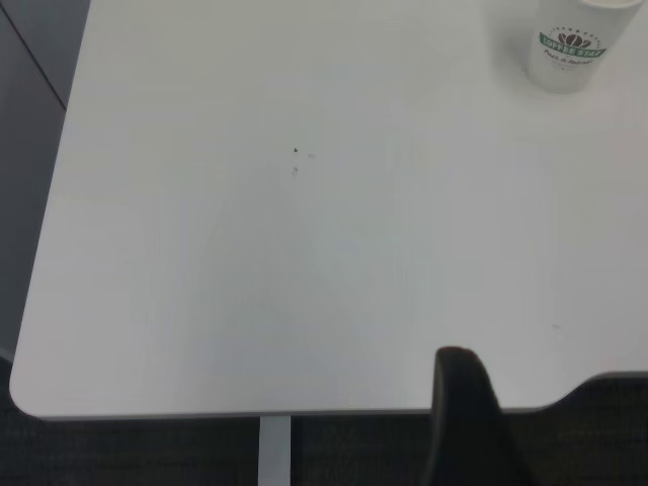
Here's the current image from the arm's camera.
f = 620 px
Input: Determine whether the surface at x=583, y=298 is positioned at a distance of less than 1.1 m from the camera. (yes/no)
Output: Yes
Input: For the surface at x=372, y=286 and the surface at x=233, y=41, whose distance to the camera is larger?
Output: surface at x=233, y=41
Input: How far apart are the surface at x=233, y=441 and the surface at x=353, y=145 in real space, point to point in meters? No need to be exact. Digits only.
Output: 0.89
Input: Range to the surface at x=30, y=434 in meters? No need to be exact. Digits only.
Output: 1.31
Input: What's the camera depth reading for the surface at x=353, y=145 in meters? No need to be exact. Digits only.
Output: 0.58
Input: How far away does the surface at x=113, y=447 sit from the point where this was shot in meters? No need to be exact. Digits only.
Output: 1.29
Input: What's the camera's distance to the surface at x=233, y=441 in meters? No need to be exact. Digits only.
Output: 1.28
